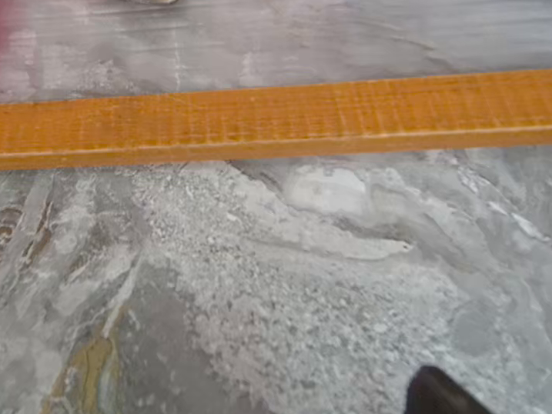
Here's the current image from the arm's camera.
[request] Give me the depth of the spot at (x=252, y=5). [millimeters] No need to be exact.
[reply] 196
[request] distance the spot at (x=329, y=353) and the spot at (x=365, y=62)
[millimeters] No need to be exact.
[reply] 93
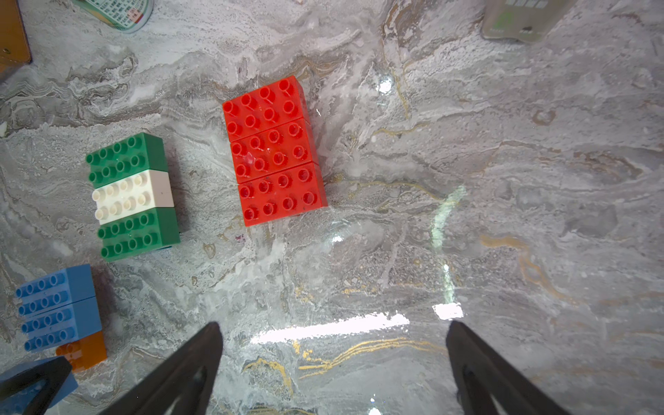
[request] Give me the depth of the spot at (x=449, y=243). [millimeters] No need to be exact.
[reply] 186
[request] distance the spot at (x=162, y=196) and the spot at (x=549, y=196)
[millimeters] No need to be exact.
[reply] 315
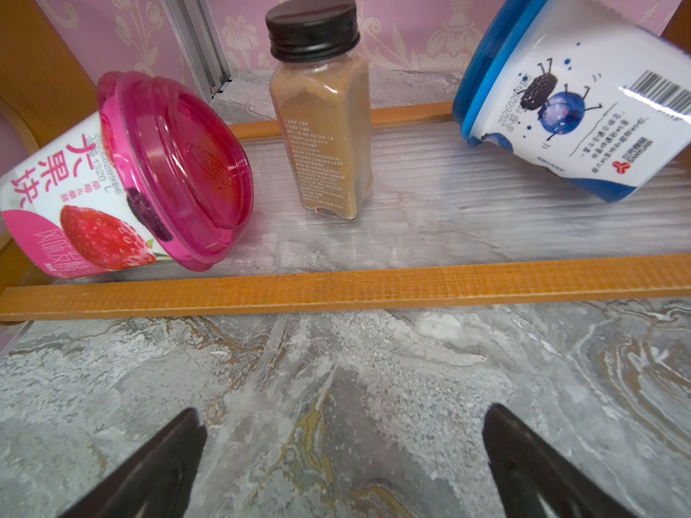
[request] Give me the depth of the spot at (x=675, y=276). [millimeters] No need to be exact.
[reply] 146
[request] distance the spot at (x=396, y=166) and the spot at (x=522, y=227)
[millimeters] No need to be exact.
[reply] 102
